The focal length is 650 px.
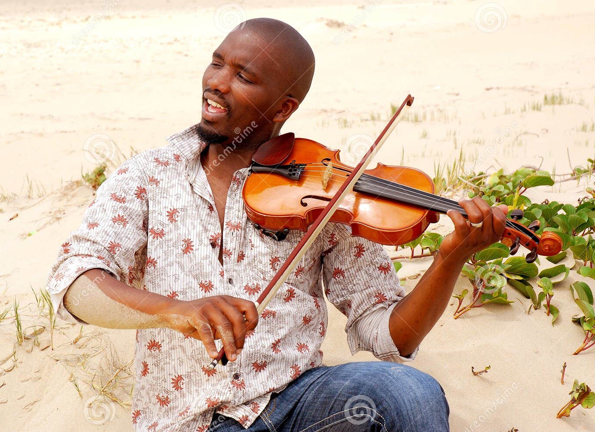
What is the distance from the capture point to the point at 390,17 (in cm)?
1576

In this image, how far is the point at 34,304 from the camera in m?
2.98

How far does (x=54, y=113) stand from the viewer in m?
7.97

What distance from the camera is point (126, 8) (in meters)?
18.2

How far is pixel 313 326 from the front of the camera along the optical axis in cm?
194

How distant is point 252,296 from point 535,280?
5.22ft

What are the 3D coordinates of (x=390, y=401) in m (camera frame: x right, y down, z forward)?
(0.24, 0.48, 1.67)

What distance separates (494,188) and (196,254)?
207 cm

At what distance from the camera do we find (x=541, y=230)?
3.03 m

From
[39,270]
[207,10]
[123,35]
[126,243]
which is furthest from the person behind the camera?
[207,10]

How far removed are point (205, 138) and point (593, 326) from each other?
1.66 m

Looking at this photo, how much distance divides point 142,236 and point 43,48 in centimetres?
1116

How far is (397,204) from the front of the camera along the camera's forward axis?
183cm

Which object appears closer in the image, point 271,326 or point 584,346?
point 271,326

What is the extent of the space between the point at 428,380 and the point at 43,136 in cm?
585

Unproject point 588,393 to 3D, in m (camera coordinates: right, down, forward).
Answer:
(0.96, 0.59, 2.16)

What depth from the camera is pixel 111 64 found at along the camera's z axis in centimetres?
1092

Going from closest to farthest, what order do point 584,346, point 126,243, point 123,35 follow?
point 126,243 → point 584,346 → point 123,35

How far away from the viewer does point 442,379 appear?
249cm

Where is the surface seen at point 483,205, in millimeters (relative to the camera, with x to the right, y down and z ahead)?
(466, -25, 1640)

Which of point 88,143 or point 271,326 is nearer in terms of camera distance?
point 271,326

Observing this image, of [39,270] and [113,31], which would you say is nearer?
[39,270]

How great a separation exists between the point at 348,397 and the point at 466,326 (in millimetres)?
1157
